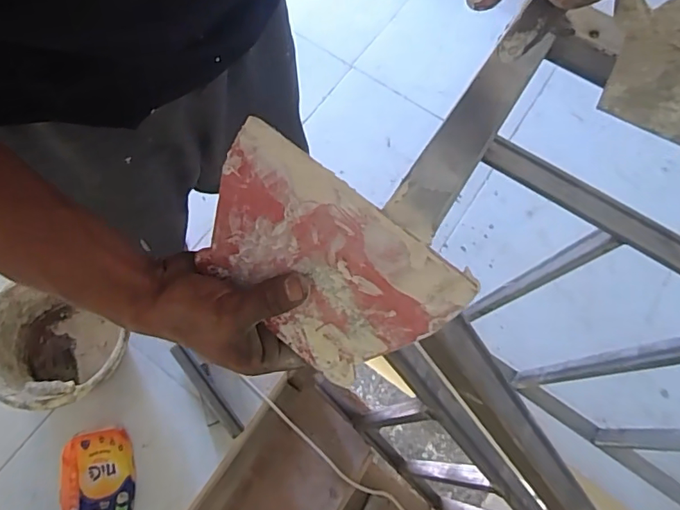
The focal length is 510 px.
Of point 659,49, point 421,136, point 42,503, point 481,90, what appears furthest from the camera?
point 421,136

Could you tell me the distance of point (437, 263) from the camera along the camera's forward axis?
0.311 metres

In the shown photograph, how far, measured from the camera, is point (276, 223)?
33.2 centimetres

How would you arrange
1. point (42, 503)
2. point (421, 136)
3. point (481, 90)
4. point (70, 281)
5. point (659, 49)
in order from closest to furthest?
point (659, 49) → point (70, 281) → point (481, 90) → point (42, 503) → point (421, 136)

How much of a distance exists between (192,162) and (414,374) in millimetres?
354

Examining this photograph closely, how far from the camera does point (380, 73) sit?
4.910 feet

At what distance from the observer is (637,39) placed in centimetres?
28.6

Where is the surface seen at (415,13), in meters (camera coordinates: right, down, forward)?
(0.242, -0.789, 1.622)

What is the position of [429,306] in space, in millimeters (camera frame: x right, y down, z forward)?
(53, 30, 323)

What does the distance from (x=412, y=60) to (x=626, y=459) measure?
1135mm

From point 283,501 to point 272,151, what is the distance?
3.451 feet

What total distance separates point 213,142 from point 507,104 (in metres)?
0.353

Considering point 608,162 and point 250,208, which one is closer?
point 250,208

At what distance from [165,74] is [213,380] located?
0.842 m

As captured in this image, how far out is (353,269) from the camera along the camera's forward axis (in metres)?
0.329

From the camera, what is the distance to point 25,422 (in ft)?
3.484

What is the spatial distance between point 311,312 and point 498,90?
0.199m

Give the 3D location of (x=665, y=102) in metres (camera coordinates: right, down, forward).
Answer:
(0.165, -0.080, 0.276)

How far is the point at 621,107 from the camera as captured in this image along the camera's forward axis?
11.28 inches

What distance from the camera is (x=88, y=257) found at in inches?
12.63

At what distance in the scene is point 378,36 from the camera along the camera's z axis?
1.553 m

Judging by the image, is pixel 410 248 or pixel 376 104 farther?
pixel 376 104
